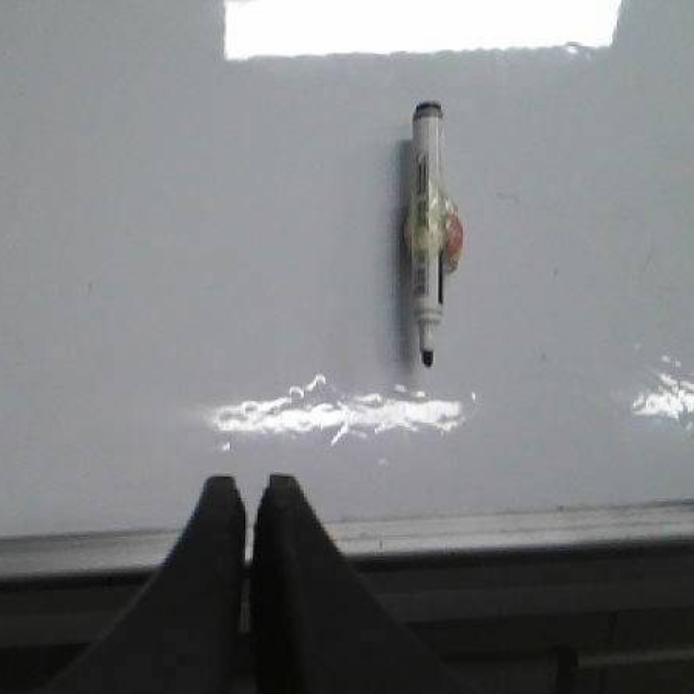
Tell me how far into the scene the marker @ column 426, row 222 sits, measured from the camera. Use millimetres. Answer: 370 mm
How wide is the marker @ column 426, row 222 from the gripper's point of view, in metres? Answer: 0.018 m
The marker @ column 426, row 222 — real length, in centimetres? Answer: 13.2 cm
